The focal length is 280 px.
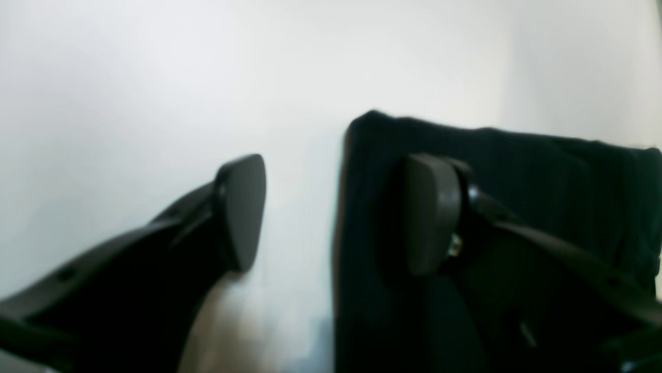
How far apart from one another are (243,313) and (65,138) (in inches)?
3.59

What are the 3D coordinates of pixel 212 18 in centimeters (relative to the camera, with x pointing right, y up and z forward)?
(-4.9, 6.7, 11.0)

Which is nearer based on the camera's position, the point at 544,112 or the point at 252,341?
the point at 252,341

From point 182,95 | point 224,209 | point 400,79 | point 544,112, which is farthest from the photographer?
point 544,112

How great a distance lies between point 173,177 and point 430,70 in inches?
5.73

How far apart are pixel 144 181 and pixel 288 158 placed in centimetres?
5.6

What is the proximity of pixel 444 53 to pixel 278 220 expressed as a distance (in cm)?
13.9

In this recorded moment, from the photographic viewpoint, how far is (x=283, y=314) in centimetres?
12.8

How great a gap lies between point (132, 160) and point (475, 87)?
0.626ft

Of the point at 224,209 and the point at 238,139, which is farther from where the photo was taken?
the point at 238,139

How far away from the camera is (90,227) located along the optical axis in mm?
96

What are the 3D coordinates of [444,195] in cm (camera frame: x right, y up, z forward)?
(3.0, -0.2, 7.8)

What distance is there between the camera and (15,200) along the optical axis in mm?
87

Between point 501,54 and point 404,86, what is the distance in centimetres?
9.4

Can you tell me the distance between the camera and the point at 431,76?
165 millimetres

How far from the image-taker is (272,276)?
126 mm

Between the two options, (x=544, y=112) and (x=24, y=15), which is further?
(x=544, y=112)

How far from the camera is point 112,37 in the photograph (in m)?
0.10

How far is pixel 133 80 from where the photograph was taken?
99 millimetres

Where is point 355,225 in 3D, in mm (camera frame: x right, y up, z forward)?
(8, -16, 122)

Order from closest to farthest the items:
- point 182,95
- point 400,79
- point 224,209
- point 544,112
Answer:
point 224,209 → point 182,95 → point 400,79 → point 544,112

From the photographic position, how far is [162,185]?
0.10 meters

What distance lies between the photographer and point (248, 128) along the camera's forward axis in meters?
0.12
